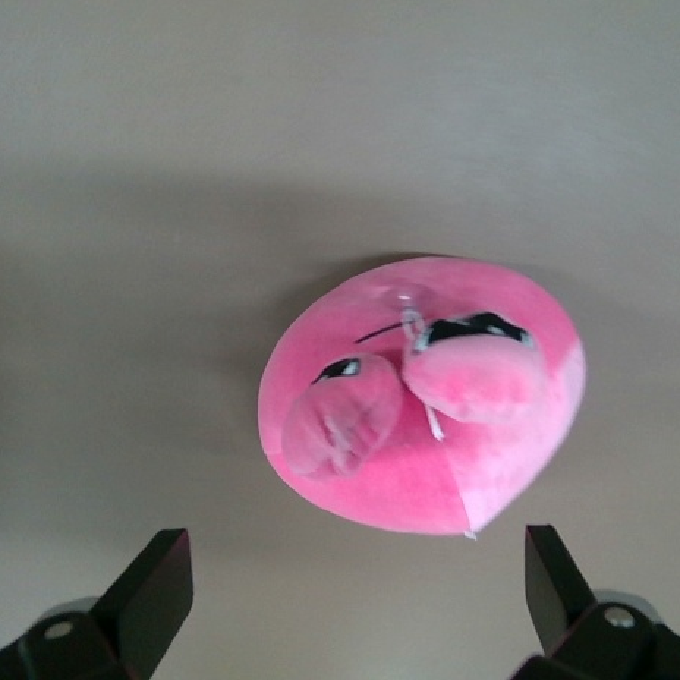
What lateral correction lines the TCP up with the toy located at (422, 393), in cm?
2.2 cm right
Give the up/down error between the gripper's forward axis and the toy located at (422, 393), measured in the wrist camera view. In cm, please.
2.9 cm up
How far in front of the end effector tip, along its axis, is the toy located at (422, 393), in cm?
~5.8 cm
